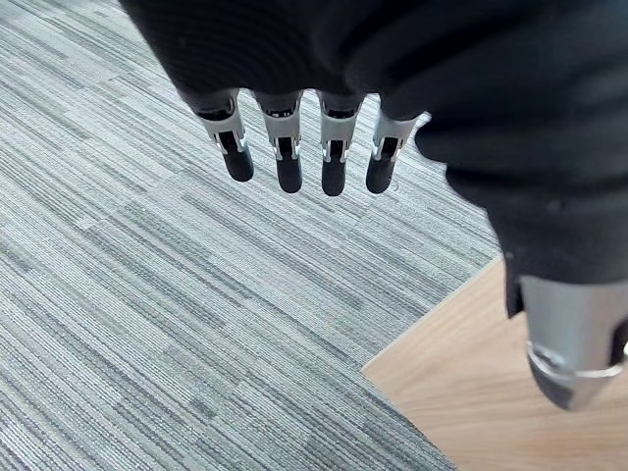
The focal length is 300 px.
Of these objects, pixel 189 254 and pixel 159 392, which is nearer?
pixel 159 392

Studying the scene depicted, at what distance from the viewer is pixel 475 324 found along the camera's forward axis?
297 millimetres

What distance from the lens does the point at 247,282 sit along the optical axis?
662 mm

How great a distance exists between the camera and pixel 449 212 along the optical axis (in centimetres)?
93.9

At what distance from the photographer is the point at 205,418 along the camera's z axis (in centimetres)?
50.0

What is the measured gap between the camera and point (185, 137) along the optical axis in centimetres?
89.5

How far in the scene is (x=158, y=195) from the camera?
29.64 inches

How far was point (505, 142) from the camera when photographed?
0.043 m

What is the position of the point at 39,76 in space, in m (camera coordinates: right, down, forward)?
(-0.905, -0.536, 0.930)

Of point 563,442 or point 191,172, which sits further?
point 191,172

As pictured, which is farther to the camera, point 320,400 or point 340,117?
point 320,400

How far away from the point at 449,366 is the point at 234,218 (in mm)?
593

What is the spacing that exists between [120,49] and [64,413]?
4.049 feet

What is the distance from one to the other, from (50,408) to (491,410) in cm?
64.7

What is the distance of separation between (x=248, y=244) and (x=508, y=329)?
1.886 ft

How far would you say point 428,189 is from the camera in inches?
38.68

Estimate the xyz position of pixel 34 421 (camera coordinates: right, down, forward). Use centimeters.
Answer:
(-44.7, 27.6, 44.9)

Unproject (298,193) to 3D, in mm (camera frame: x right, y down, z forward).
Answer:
(-69, -145, 853)

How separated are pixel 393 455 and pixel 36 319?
68.9 cm

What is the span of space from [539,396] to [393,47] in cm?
36.6

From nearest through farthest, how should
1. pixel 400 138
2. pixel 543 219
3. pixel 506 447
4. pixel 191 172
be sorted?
pixel 543 219, pixel 400 138, pixel 506 447, pixel 191 172

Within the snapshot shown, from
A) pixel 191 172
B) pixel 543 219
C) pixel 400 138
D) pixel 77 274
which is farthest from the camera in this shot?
pixel 191 172

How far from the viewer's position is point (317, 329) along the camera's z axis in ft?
2.074
